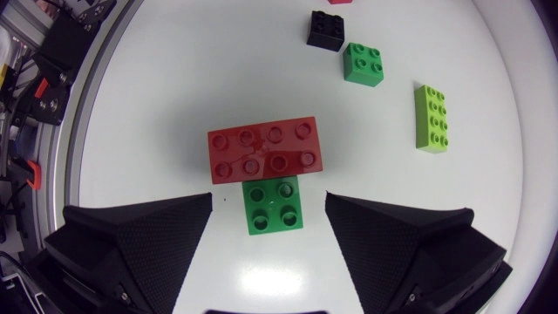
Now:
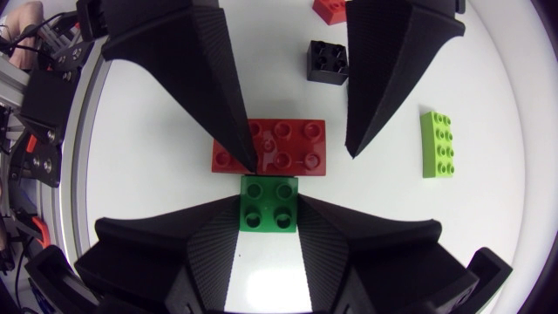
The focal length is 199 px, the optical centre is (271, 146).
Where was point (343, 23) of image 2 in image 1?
[347, 4]
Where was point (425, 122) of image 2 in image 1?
[419, 95]
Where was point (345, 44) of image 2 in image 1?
[344, 18]
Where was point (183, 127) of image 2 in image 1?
[189, 75]
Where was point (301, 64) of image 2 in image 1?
[302, 31]
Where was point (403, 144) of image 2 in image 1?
[396, 111]
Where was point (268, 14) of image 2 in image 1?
out of view
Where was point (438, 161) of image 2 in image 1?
[431, 131]
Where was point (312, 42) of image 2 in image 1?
[313, 12]
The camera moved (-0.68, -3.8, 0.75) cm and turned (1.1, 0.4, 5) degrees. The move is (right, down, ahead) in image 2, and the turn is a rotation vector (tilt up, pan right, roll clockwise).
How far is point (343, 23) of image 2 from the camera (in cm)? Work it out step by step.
Same point in image 1: (347, 4)
Lens distortion: too large to triangulate
Depth by eye ≈ 17.6 cm
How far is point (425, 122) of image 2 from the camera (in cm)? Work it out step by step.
Same point in image 1: (419, 95)
Lens distortion: too large to triangulate
Depth by eye ≈ 15.0 cm
